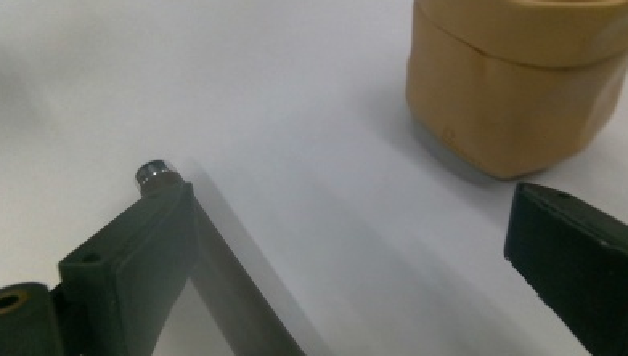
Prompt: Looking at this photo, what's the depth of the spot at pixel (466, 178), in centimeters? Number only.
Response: 15.3

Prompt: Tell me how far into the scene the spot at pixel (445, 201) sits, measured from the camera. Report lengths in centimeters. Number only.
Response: 14.9

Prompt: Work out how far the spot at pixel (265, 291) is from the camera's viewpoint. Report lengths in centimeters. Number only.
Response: 14.0

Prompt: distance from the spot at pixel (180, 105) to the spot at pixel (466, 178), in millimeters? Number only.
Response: 161

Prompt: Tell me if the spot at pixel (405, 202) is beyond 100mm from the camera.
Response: Yep

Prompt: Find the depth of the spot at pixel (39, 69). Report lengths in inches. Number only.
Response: 9.7

